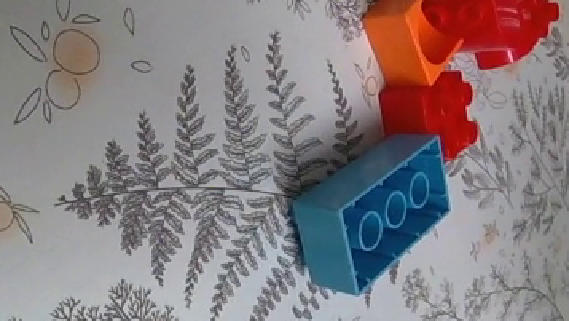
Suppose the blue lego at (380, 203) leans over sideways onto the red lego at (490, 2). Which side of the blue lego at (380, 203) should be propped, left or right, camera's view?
right
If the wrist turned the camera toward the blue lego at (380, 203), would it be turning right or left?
right
